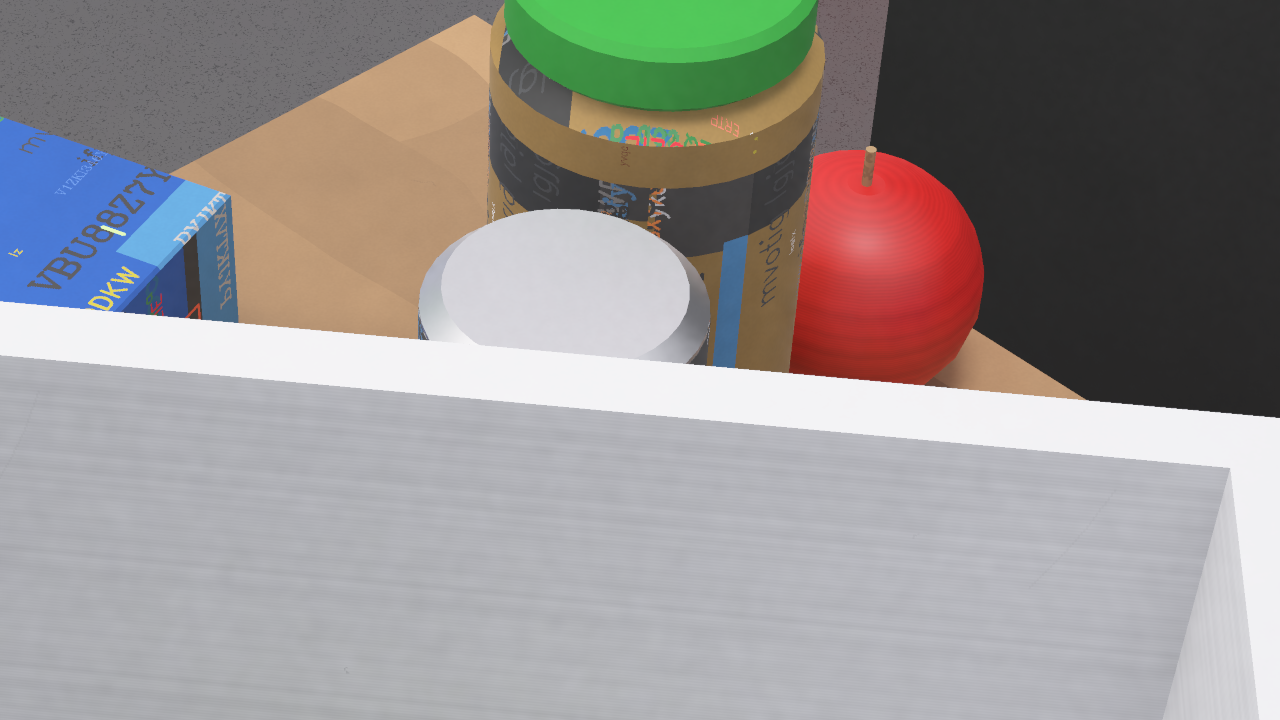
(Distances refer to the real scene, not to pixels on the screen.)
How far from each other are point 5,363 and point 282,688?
0.081 meters

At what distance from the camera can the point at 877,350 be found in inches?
25.37

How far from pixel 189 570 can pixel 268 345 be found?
0.047 m

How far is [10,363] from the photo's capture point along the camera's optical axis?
0.426 meters

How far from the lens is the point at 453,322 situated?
1.608 feet

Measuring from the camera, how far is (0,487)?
1.456 feet

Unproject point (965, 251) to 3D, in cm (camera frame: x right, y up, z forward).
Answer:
(7.7, 2.6, 65.2)

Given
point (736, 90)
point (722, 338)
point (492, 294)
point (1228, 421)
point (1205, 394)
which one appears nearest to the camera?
point (1228, 421)

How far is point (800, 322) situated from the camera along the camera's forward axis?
64.5cm

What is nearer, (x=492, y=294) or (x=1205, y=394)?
(x=492, y=294)

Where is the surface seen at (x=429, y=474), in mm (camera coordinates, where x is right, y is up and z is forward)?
(-33, -18, 434)

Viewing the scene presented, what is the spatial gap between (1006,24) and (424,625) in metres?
0.542

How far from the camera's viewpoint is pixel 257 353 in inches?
16.85

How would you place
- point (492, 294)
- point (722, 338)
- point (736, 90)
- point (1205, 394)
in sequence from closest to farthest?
1. point (492, 294)
2. point (736, 90)
3. point (722, 338)
4. point (1205, 394)

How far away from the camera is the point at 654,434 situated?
425 mm

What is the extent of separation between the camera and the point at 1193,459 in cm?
42.1

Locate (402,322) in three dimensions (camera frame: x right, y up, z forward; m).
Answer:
(-0.060, 0.009, 0.692)

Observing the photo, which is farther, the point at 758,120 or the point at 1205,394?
the point at 1205,394

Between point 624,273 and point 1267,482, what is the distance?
134 millimetres

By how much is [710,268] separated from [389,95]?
22.7cm

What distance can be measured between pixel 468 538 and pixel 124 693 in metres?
0.075

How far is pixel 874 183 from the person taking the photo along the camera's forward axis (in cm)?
65.1
